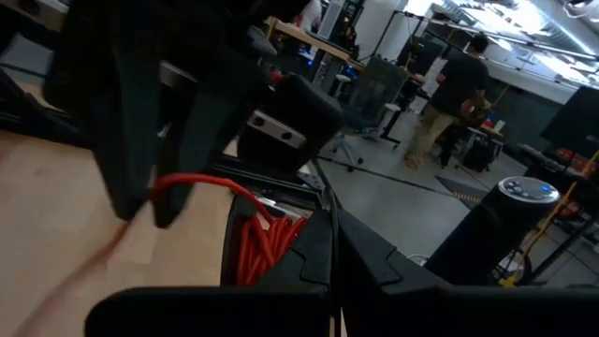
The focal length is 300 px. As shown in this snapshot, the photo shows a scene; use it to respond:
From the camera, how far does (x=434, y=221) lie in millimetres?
2925

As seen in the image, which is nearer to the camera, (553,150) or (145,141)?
(145,141)

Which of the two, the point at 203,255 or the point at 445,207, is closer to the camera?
the point at 203,255

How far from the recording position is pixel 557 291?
0.035 metres

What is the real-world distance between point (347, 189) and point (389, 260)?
8.932 feet

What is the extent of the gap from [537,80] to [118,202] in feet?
20.193

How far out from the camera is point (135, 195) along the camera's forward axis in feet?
0.309

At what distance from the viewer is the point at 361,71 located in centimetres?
322.7

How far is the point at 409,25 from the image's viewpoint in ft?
15.431

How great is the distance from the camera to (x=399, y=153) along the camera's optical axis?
14.524 feet

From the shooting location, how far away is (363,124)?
10.246ft

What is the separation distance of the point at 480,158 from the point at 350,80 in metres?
3.056

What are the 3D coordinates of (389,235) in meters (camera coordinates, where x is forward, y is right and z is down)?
(2.363, 0.682, 0.508)

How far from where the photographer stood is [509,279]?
2.039 meters

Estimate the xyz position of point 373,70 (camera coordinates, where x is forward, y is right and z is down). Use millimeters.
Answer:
(3151, 746, -1031)

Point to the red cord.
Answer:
(264, 238)

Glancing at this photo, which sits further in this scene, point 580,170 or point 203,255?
point 580,170

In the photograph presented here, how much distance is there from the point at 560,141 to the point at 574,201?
425 millimetres
